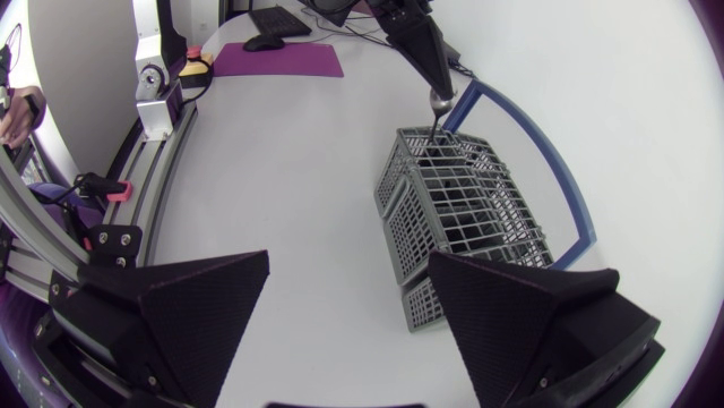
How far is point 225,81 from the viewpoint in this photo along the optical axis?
0.510m

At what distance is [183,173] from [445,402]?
1.542 feet

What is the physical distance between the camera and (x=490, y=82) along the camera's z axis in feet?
2.634

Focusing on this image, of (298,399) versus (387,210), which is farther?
(387,210)

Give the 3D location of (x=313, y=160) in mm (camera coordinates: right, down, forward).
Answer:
(-59, -48, 402)

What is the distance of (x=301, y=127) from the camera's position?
448 millimetres

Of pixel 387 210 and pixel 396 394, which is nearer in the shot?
pixel 396 394

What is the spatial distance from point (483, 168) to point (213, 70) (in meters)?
0.598

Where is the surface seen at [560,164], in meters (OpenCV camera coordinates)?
(0.164, -0.021, 0.152)

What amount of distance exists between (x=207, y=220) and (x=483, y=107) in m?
0.790

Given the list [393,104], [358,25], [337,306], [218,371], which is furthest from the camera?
[358,25]

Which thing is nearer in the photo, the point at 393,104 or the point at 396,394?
the point at 396,394

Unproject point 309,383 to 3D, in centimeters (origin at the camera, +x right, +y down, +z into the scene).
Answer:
(-4.3, 19.6, 20.6)

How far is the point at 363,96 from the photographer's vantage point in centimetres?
56.1

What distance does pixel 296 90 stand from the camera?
0.526 m

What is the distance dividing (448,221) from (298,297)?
0.587 feet

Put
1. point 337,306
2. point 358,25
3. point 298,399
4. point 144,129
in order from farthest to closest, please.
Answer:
point 358,25, point 144,129, point 337,306, point 298,399

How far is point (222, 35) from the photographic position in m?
0.705

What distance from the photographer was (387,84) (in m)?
0.631

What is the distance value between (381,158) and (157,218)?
361mm

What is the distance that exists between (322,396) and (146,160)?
0.377 meters

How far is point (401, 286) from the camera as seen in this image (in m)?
0.294

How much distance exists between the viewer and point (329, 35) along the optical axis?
822 mm
